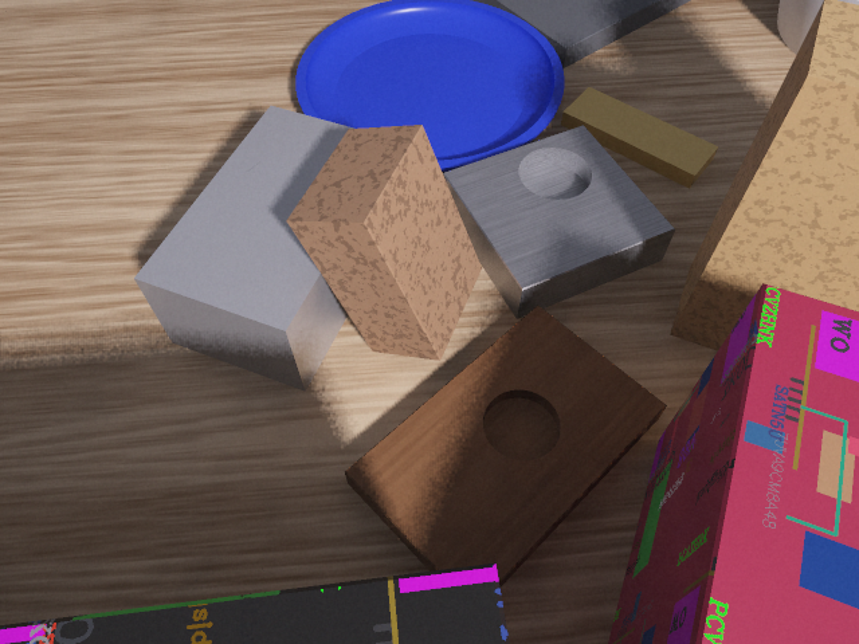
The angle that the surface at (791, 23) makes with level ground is 75 degrees.
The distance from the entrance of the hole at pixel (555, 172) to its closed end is 11 millimetres.
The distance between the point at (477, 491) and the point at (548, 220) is 118 millimetres.
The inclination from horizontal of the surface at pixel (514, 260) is 1 degree.
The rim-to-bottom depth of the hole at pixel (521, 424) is 7 millimetres.
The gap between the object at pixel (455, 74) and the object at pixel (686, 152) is 4 millimetres.
